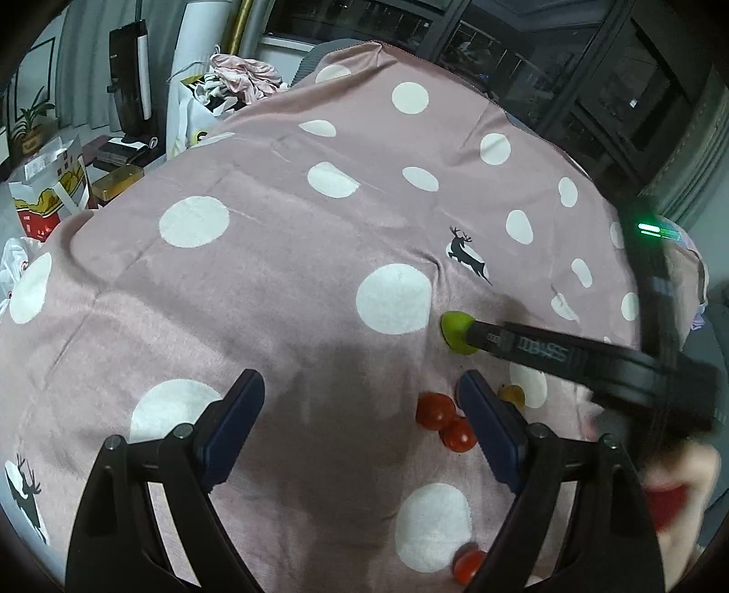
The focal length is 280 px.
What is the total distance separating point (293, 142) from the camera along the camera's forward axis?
0.357m

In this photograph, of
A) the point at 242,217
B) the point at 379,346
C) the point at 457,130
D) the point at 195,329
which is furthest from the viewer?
the point at 457,130

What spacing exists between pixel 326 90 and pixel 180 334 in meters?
0.474

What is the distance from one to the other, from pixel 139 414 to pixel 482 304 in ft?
1.011

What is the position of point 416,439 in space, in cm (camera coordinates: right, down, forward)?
(3.6, 9.9, 17.6)

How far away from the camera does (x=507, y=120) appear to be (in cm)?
41.8

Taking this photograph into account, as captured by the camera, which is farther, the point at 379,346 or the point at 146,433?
the point at 379,346

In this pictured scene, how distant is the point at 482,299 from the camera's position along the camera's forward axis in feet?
0.889

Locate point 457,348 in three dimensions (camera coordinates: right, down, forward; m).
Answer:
(0.082, 0.044, 0.237)

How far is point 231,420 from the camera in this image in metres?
0.078

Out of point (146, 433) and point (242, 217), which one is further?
point (242, 217)

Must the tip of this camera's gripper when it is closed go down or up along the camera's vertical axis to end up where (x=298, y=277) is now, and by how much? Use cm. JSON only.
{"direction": "up", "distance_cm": 5.2}

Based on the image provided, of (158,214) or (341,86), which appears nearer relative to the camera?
(158,214)

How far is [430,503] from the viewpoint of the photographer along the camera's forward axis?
0.152 meters

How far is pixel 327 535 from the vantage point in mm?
113

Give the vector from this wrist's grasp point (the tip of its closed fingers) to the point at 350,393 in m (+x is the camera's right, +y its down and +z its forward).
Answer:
(-0.010, 0.029, 0.048)

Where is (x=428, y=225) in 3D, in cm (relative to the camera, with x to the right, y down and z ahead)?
(8.4, -9.8, 35.9)

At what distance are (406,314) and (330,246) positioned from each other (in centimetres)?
9.5

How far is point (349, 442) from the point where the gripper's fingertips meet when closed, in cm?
6.1

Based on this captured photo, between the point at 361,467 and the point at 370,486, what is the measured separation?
0.045ft

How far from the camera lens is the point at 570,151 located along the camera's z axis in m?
0.998

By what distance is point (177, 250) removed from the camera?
7.52 inches

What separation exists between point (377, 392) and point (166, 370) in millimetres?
142

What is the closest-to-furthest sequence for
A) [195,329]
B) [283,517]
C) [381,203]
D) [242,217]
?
[283,517], [195,329], [242,217], [381,203]

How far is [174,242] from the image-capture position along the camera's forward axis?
0.637ft

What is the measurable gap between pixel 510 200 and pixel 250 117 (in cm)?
50.1

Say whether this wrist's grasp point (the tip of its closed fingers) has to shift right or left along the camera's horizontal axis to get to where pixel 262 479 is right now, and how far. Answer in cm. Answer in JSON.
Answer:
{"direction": "left", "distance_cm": 5.6}
